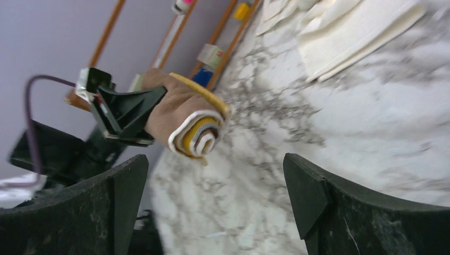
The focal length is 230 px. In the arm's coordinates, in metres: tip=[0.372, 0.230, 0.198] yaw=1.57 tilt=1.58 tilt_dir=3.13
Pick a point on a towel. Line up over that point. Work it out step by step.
Towel: at (189, 116)
Where the gripper would land: (359, 219)
Offset right in the picture ~ -0.069 m
Offset up in the picture ~ 0.097 m
Picture right, in the arm's axes = (cos(yaw), sin(yaw)) = (cos(1.57), sin(1.57)) = (0.001, 1.000)
Picture up, in the arm's axes = (-sin(yaw), cos(yaw)) = (-1.000, 0.001)
Move = offset right * picture right + offset up * picture up = -0.069 * (0.001, 1.000) + 0.097 * (-1.000, 0.001) = (-0.097, -0.069) m
Goal = tip + move = (0.372, 0.230) + (-0.097, -0.069) = (0.275, 0.161) m
Distance to move = sqrt((-0.097)**2 + (-0.069)**2) = 0.119 m
Already lined up (within 0.02 m)? 0.119 >= 0.02, so no
